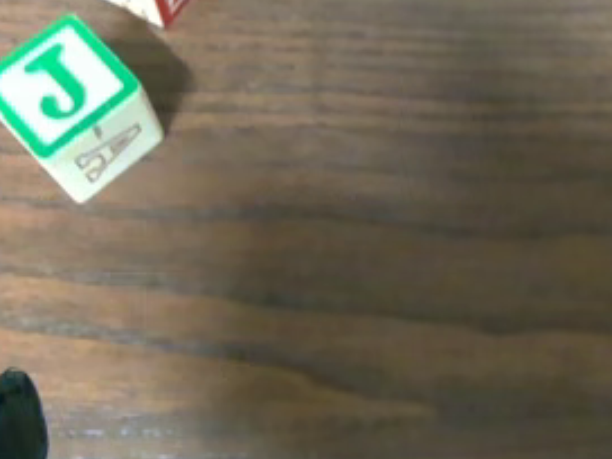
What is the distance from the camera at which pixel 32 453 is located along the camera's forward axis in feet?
0.33

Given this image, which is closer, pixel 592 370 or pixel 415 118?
pixel 592 370

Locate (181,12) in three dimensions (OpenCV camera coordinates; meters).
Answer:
(-0.037, -0.065, 0.220)

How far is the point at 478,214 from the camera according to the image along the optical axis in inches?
7.89

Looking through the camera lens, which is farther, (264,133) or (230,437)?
(264,133)

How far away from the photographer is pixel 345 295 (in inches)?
7.65

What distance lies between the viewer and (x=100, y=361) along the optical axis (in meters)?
0.19

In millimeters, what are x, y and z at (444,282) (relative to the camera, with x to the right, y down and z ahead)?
(38, 14, 195)

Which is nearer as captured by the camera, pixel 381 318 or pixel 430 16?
pixel 381 318

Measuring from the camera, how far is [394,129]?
208 mm

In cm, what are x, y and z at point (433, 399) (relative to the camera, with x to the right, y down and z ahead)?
(3.3, 4.3, 18.6)

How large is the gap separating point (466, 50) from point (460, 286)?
0.240 ft

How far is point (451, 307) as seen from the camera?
0.19 m

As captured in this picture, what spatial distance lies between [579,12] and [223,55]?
0.11m

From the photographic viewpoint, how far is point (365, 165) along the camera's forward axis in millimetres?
205

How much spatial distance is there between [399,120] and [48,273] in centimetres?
10.3

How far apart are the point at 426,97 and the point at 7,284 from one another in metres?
0.12

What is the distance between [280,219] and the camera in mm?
200

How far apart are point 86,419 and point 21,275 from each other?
0.04 meters

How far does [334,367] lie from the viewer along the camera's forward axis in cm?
18.9

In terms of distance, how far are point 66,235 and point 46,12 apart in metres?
0.07
